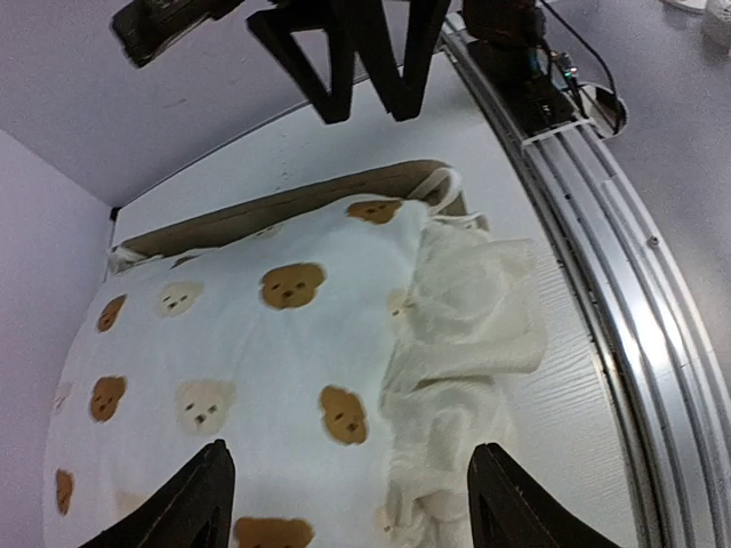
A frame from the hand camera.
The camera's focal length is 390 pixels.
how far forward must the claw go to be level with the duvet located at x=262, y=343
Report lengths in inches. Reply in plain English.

The approach depth from the fingertips to the duvet located at x=262, y=343 is about 4.1 in.

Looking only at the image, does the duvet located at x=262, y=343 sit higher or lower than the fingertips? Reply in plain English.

In the image, the duvet located at x=262, y=343 appears higher than the fingertips.

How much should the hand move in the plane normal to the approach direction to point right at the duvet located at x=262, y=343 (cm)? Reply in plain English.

Aligning the claw with the duvet located at x=262, y=343 in gripper coordinates takes 5.0 cm left and 3.6 cm down.

